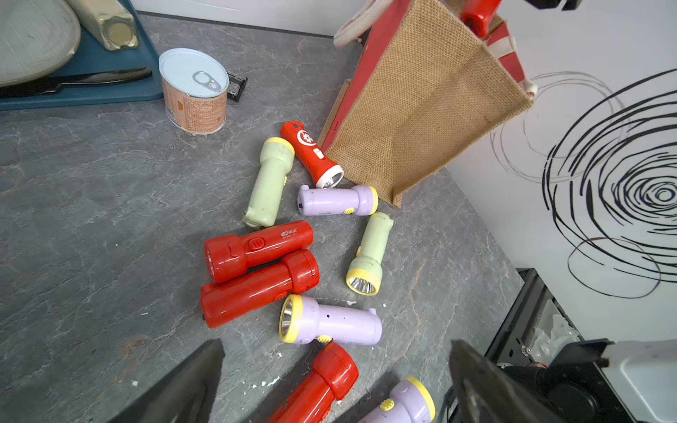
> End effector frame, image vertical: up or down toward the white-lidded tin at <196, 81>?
up
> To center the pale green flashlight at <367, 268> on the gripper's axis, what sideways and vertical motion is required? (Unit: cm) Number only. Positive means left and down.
(-4.1, 10.8)
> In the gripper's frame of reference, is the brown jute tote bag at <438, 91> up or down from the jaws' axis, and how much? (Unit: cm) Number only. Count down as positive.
-8.2
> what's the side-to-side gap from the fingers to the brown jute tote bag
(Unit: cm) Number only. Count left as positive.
-13.1
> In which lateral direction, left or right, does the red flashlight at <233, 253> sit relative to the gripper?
left
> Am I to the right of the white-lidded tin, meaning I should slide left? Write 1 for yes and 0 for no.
1
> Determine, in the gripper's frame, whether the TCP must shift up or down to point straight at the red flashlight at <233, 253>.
down
